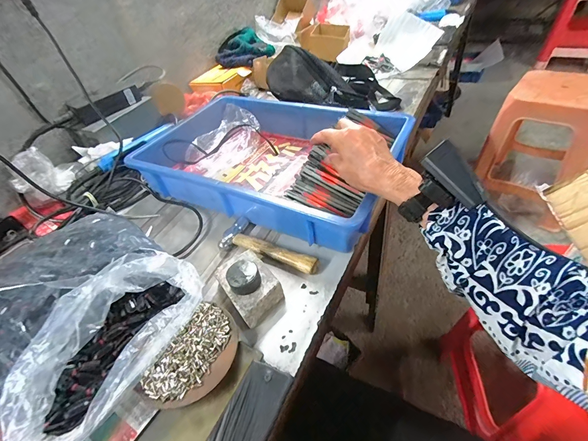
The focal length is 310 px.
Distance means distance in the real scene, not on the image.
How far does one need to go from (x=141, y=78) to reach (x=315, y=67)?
1.364ft

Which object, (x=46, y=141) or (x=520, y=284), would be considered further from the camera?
(x=46, y=141)

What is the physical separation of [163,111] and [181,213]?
310 millimetres

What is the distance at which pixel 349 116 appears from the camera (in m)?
0.556

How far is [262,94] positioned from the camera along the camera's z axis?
0.887m

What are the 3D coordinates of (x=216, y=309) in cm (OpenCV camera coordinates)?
(-9.2, 10.6, 36.4)

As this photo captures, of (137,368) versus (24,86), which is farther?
(24,86)

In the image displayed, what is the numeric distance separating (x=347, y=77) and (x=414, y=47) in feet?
1.111

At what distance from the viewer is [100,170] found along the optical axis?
57.6cm

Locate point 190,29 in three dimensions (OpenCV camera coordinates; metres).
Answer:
(-0.282, -0.520, 0.834)

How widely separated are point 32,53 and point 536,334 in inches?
33.76

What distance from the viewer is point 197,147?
59.7cm

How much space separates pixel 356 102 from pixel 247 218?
0.421m

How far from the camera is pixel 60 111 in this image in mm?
612

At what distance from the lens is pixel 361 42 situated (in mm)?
1159

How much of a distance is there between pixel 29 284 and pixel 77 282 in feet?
0.155

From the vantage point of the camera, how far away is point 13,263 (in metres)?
0.393

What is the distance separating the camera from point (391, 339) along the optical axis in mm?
1012

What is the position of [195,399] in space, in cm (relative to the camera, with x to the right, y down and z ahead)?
(-9.8, 17.9, 30.7)

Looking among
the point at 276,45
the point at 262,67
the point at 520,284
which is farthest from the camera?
the point at 276,45

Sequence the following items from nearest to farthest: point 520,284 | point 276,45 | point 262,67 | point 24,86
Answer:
point 520,284, point 24,86, point 262,67, point 276,45

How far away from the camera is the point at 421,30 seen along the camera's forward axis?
2.942 feet

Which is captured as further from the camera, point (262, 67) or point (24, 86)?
point (262, 67)
